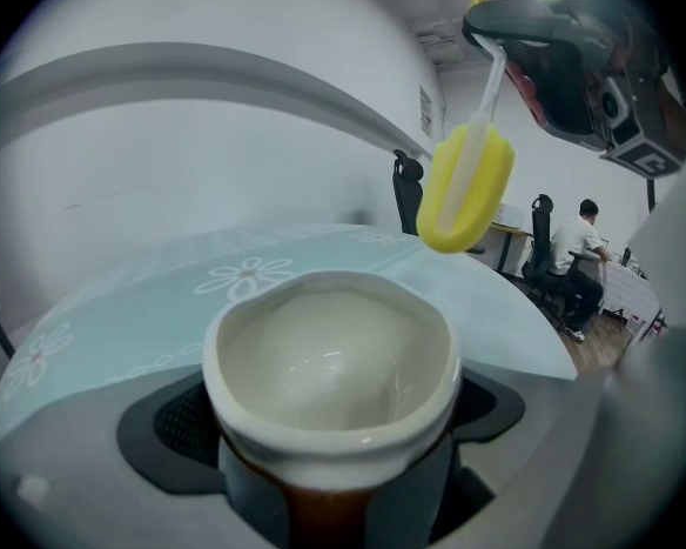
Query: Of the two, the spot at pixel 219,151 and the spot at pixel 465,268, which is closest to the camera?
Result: The spot at pixel 465,268.
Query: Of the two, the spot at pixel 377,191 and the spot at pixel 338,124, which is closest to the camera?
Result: The spot at pixel 338,124.
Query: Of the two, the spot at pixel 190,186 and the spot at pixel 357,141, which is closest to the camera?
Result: The spot at pixel 190,186.
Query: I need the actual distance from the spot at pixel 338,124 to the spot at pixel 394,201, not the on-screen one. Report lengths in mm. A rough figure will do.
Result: 995 millimeters.
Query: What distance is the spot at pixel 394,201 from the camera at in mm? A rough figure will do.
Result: 1757 millimeters.
